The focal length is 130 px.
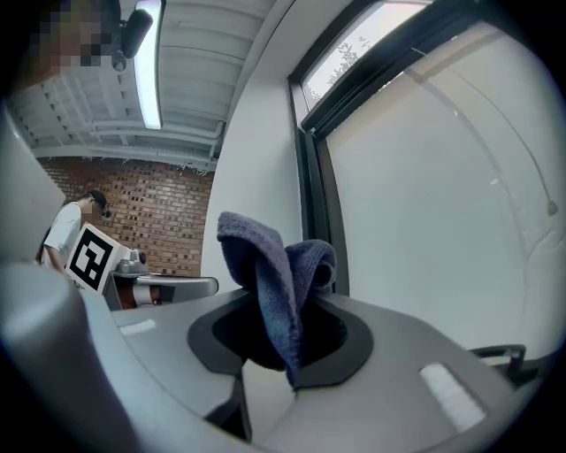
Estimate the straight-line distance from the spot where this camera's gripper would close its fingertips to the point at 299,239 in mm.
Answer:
310

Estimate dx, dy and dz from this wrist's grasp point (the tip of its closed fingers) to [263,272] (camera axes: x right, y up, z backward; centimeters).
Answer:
(-0.6, 2.2, 2.4)

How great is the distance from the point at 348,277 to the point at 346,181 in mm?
314

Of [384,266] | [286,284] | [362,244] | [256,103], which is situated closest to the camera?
[286,284]

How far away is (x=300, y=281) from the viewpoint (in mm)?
89

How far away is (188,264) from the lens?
1.95m

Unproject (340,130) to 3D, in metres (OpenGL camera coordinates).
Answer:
(0.234, 0.376, -0.447)

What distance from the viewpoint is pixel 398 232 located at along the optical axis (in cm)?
25.7

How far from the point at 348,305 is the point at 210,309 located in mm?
82

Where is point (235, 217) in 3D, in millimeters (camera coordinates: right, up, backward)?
(-31, 4, -86)

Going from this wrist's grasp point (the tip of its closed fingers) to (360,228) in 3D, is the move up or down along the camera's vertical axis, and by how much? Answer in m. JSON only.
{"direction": "up", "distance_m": 0.039}

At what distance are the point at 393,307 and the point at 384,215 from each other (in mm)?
228

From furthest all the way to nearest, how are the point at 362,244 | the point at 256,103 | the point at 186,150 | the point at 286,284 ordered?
the point at 186,150, the point at 256,103, the point at 362,244, the point at 286,284

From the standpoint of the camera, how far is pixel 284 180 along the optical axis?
454 mm

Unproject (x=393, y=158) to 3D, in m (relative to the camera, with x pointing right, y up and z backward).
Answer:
(0.292, 0.171, -0.270)

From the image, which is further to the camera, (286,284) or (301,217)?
(301,217)

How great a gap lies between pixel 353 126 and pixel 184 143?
93.31 inches

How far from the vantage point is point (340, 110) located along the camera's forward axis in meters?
0.35

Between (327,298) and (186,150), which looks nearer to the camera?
(327,298)

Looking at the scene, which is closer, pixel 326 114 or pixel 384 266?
pixel 384 266

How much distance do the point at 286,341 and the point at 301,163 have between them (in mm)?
494

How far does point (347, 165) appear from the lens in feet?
1.38

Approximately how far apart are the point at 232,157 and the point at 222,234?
413 millimetres

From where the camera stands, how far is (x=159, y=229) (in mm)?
1830

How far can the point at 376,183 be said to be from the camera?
32.1 cm

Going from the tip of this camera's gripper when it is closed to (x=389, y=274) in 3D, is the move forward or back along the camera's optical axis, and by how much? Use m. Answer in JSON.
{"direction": "forward", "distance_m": 0.153}

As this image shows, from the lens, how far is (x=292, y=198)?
1.463ft
